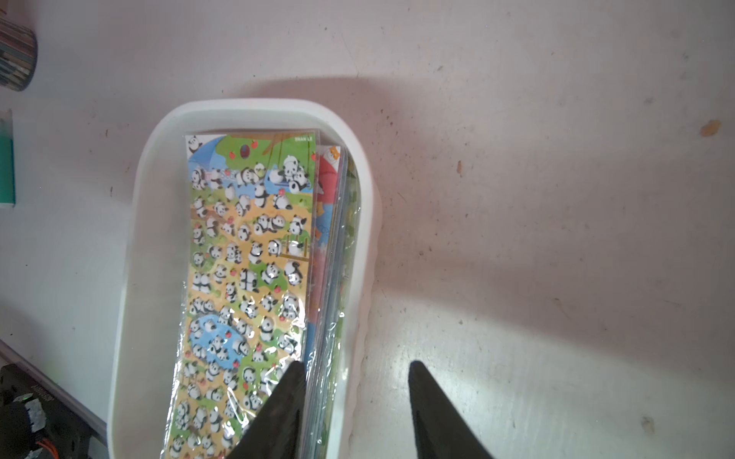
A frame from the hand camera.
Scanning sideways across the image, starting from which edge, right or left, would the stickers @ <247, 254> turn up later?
Right
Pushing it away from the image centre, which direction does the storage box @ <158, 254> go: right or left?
Left
